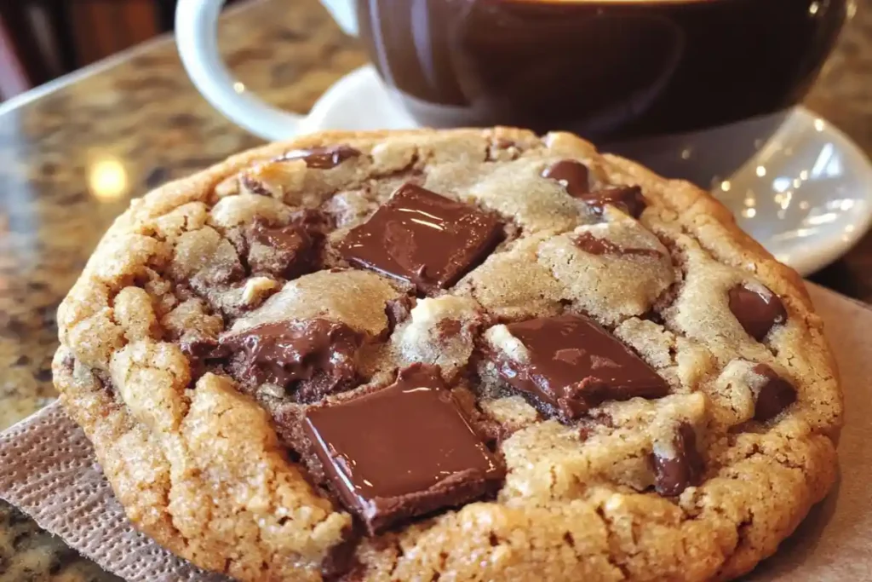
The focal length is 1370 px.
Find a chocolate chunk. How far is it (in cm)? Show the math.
Location: (401, 451)
Opposite edges: (309, 435), (499, 463)
Size in the image = √((499 - 309)² + (463 - 435)²) = 192 px
Actual size ≈ 2.5 cm
Distance from the camera = focal length × actual size / size in the image = 1370 × 2.5 / 192 = 17.8 cm
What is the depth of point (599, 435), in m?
0.185
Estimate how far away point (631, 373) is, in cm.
19.0
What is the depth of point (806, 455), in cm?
18.8
